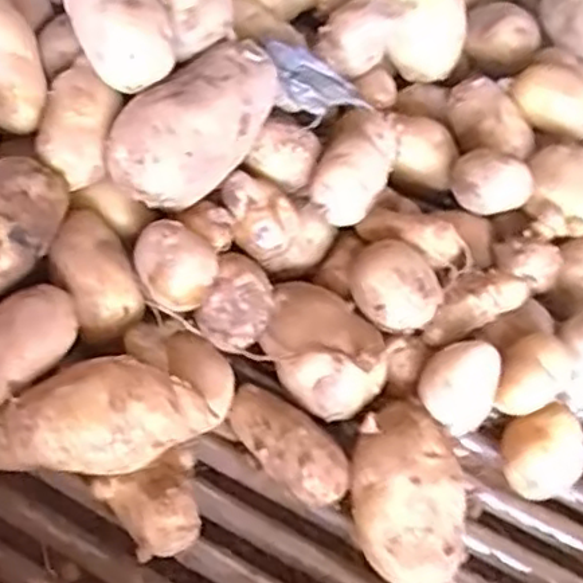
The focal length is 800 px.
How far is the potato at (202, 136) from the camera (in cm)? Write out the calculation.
Endpoints: (113, 182), (276, 71)
True span ~ 12.8 cm
Span in pixels = sqrt((276 - 113)**2 + (182 - 71)**2) = 197 px
Distance = focal length * true span / span in pixels = 800 * 12.8 / 197 = 52.0 cm
